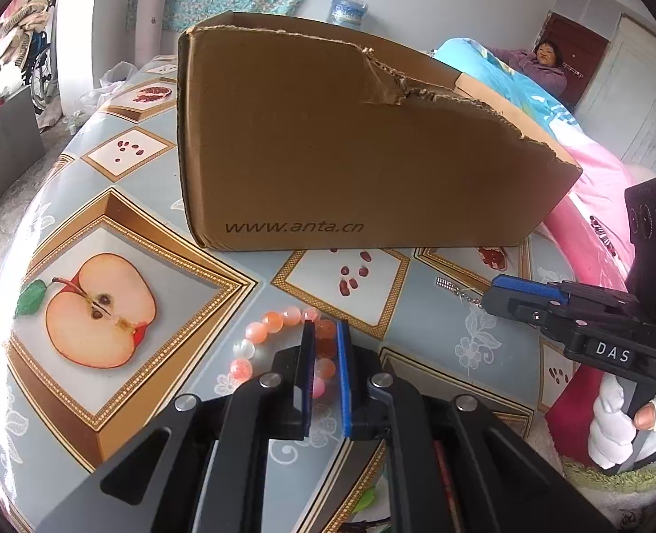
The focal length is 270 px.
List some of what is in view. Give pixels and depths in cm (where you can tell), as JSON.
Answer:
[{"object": "torn box", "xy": [347, 157], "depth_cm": 11.1}, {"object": "chain", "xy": [458, 290]}]

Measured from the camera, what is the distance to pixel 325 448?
10.2 cm

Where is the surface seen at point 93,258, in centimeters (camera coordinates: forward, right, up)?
(11.5, -13.7, 0.4)

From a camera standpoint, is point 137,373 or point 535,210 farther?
point 535,210

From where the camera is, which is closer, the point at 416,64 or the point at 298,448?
the point at 298,448

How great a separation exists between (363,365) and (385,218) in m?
0.09

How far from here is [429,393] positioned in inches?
5.09

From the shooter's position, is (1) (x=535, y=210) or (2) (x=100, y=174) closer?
(2) (x=100, y=174)

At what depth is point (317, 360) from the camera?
0.12 m

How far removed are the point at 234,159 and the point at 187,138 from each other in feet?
0.07

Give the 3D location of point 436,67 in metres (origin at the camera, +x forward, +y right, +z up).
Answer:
(0.262, 0.141, 0.255)

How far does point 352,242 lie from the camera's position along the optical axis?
0.17 meters

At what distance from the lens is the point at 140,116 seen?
0.673 feet

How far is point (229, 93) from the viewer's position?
0.07 metres

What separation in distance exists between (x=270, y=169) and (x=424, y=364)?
128mm

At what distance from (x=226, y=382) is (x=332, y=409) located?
0.163 ft

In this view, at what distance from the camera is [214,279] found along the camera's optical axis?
136 mm

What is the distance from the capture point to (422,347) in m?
0.15
